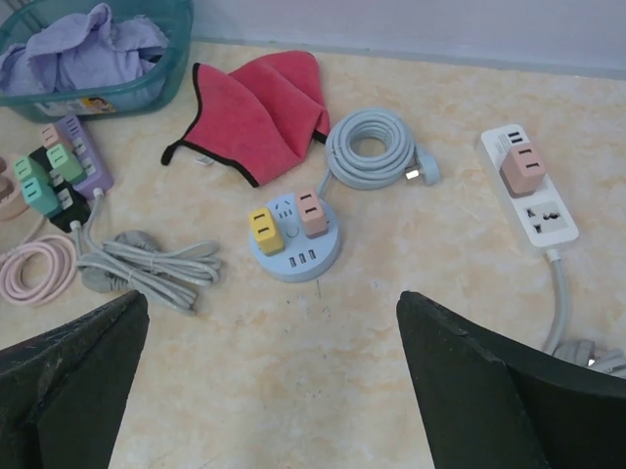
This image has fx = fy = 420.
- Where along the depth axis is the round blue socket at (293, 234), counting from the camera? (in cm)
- 50.3 centimetres.
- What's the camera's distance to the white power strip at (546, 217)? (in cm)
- 46.5 centimetres.
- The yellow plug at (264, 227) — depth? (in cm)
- 46.3 centimetres.
